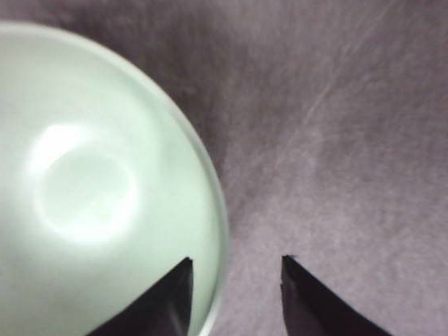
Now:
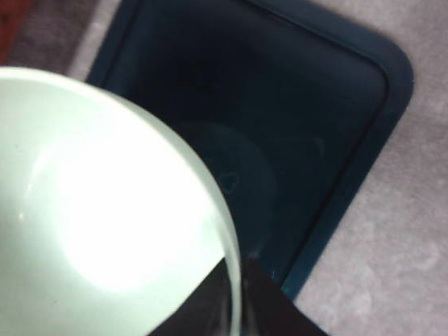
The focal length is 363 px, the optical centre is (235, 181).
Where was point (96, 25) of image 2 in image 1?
out of view
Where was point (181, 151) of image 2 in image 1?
moved
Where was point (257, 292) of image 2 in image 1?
on the gripper
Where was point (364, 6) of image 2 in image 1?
out of view
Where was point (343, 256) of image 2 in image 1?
out of view
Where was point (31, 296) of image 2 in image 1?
out of view
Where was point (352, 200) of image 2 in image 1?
out of view
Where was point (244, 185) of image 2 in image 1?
out of view
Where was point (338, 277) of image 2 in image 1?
out of view
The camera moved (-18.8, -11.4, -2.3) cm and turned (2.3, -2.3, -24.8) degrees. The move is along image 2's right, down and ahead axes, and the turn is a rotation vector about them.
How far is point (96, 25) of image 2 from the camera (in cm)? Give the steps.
Match in image 1: out of view, so can't triangulate
Depth by eye: about 20.8 cm
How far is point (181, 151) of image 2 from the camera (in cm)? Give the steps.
Match in image 1: it moved, so can't triangulate
Depth by eye: about 10.3 cm
